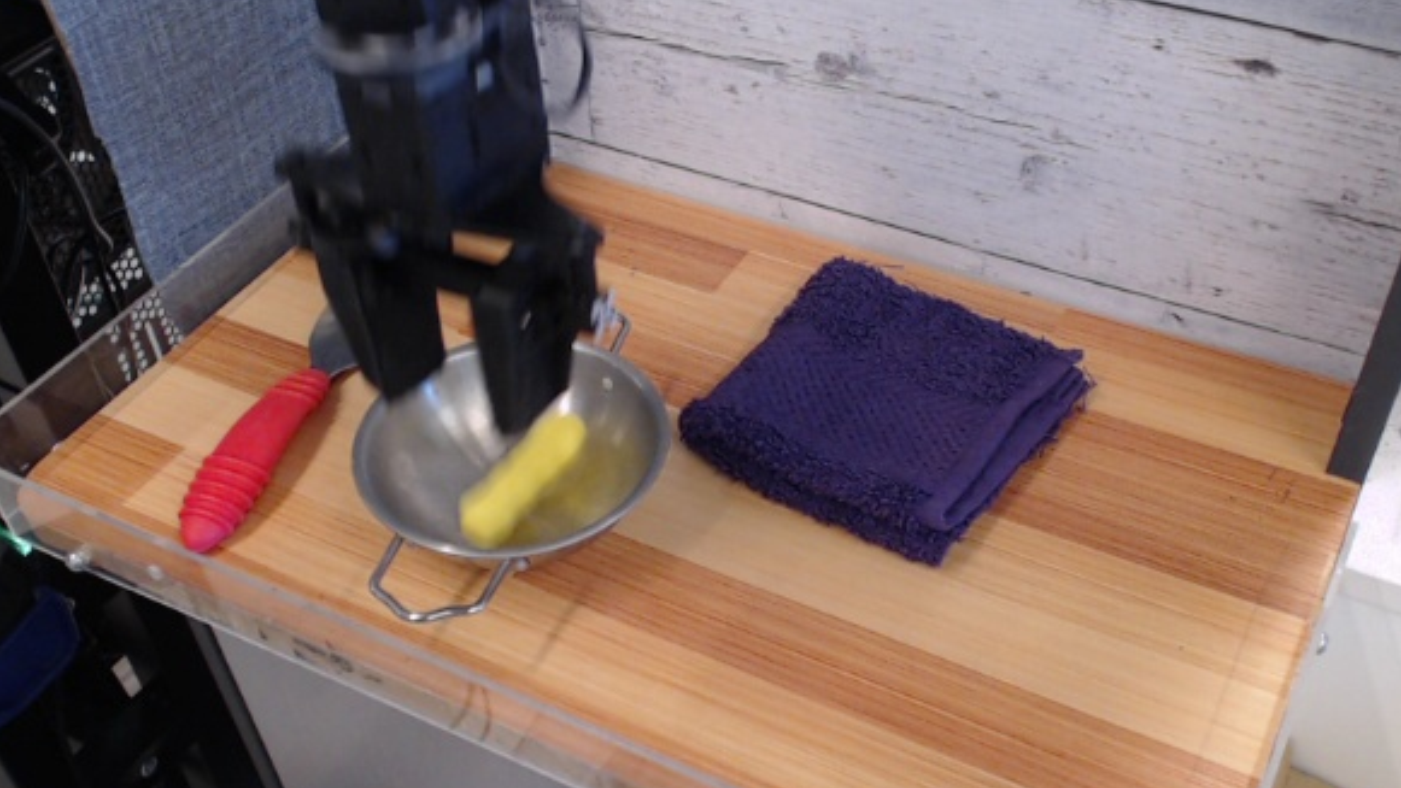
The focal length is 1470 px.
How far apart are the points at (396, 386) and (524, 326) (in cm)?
6.5
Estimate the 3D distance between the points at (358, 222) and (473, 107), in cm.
5.3
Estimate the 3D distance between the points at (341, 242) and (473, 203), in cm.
4.3
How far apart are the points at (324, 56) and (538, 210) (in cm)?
6.1
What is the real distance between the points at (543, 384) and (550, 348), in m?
0.010
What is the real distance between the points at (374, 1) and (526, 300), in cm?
7.8
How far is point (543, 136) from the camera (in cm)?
38.8
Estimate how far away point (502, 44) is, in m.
0.363
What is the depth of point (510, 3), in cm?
36.0
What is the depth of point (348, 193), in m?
0.378
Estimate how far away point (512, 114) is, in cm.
37.4
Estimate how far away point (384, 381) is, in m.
0.413
